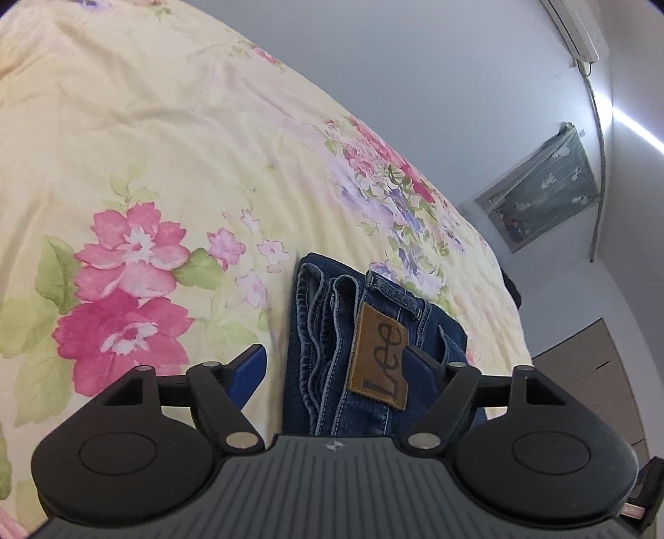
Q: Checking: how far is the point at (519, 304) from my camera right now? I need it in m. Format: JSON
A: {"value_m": 2.281}
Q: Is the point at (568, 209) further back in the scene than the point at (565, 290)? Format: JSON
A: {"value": false}
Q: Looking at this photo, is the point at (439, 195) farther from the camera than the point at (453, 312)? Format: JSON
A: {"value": true}
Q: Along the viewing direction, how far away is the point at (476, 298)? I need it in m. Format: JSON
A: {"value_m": 0.569}
